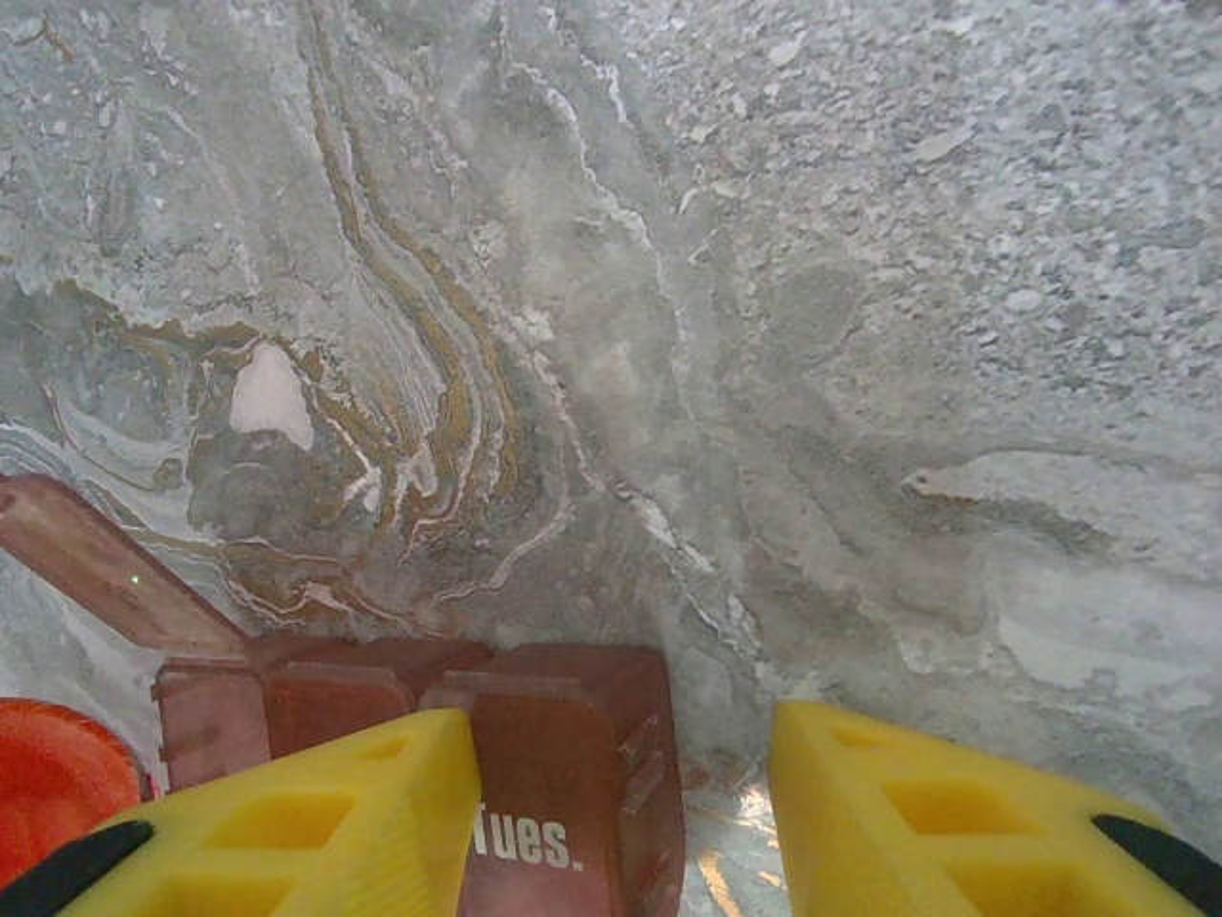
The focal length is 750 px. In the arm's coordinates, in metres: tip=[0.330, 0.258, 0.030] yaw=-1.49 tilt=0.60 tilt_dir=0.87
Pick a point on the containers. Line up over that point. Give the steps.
Containers: pixel (573, 746)
Going straight down, the gripper lands at: (622, 741)
Error right in the image ≈ -0.003 m
Error up in the image ≈ 0.002 m
Image right, in the arm's axes = (cos(yaw), sin(yaw)) = (cos(-1.49), sin(-1.49)) = (0.081, -0.997)
Image up, in the arm's axes = (-sin(yaw), cos(yaw)) = (0.997, 0.081)
Move = error right × image right + error up × image up = -0.003 × (0.081, -0.997) + 0.002 × (0.997, 0.081) = (0.002, 0.003) m
Goal = tip + move = (0.330, 0.258) + (0.002, 0.003) = (0.332, 0.261) m
Distance to move = √(0.002² + 0.003²) = 0.004 m
Lined up already (within 0.02 m)? 0.004 < 0.02, so yes
